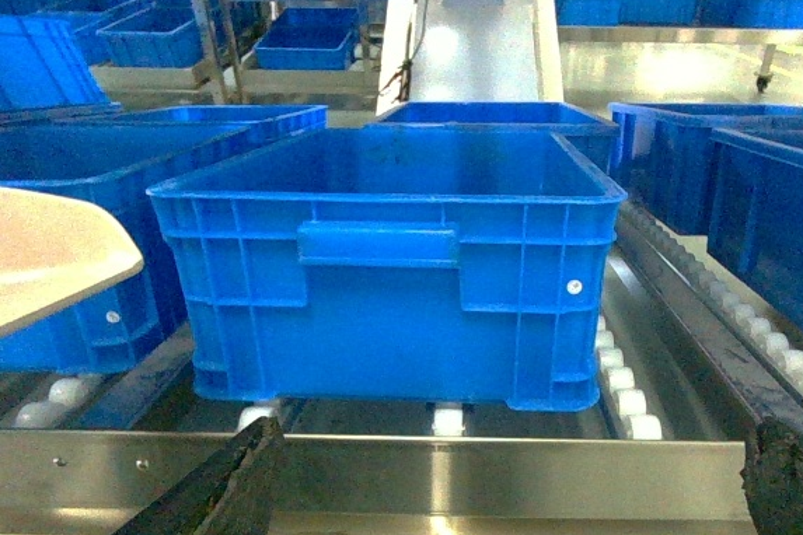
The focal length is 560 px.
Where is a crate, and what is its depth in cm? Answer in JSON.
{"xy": [402, 263], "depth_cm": 35.8}
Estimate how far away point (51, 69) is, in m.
1.044
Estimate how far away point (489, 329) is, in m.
0.402
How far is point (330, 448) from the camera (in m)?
0.365
